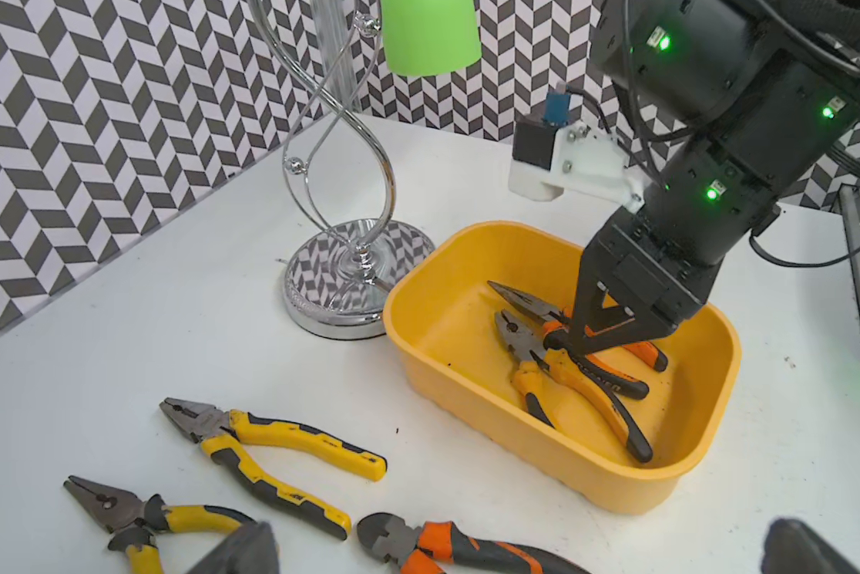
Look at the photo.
The TCP reaches the removed pliers at pixel 400,545 after a tool-frame translation of 5.5 cm to the left, 20.3 cm down and 13.5 cm forward.
The sideways correction needed to align the end effector with the storage box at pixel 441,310 is 4.4 cm to the left.
The remaining forward travel before the fingers are even with the storage box is 31.8 cm.
